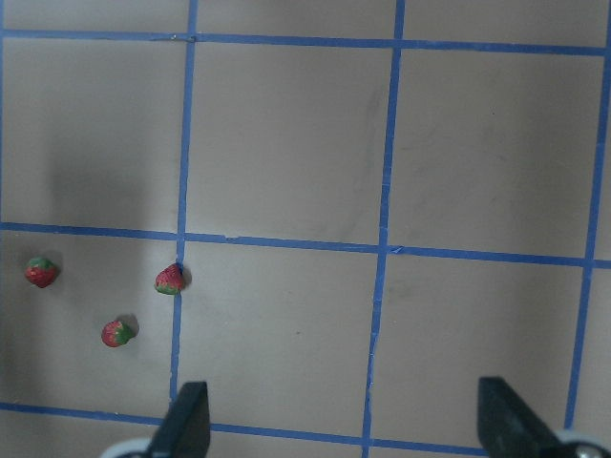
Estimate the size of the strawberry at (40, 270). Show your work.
True size ≈ 3.3 cm
Edges: (33, 283), (48, 259)
Size in pixels = √((48 − 33)² + (283 − 259)²) = 28 px
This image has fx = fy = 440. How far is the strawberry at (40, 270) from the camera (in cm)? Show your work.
Depth = focal length × true size ÷ size in pixels = 440 × 3.3 ÷ 28 = 51.9 cm
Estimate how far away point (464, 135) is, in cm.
50.7
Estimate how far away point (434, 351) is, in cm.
52.6
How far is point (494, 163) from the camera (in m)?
0.507
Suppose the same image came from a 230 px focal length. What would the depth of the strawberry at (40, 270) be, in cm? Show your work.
Depth = focal length × true size ÷ size in pixels = 230 × 3.3 ÷ 28 = 27.1 cm
